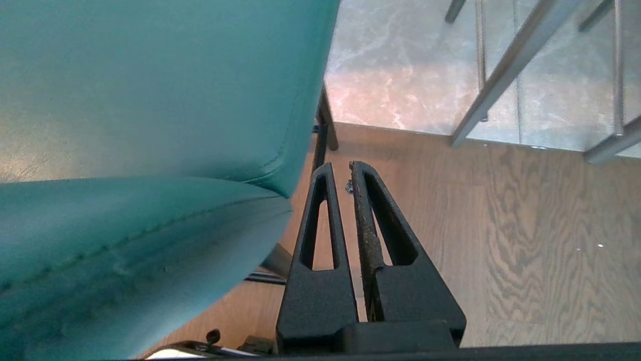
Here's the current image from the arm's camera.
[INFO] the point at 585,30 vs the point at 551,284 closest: The point at 551,284
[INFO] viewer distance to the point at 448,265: 30.5 inches
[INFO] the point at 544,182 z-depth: 32.5 inches
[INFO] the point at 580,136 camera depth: 33.9 inches
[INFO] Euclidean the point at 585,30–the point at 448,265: 33.5 inches
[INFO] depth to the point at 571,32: 38.3 inches
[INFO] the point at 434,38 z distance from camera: 38.6 inches
